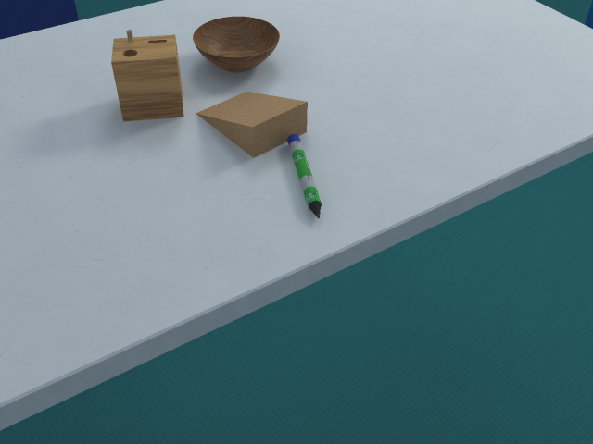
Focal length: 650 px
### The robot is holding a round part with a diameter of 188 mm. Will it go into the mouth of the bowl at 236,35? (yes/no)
no

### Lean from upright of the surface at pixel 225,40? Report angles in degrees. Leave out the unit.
44

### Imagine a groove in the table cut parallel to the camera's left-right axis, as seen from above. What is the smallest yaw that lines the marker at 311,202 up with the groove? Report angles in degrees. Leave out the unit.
79

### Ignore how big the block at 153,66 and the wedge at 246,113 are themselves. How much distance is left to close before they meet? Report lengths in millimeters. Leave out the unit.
14

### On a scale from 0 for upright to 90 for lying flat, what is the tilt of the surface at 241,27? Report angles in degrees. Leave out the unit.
34

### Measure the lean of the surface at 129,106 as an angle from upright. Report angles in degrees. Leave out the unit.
0

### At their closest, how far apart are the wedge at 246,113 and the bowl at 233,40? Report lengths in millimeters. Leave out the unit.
32

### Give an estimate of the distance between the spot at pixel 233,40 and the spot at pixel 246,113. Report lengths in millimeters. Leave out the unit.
191

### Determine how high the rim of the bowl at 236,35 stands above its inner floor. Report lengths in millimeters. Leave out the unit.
32

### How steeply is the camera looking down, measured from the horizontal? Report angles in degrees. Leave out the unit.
43

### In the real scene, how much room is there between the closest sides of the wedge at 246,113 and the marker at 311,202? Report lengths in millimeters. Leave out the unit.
4

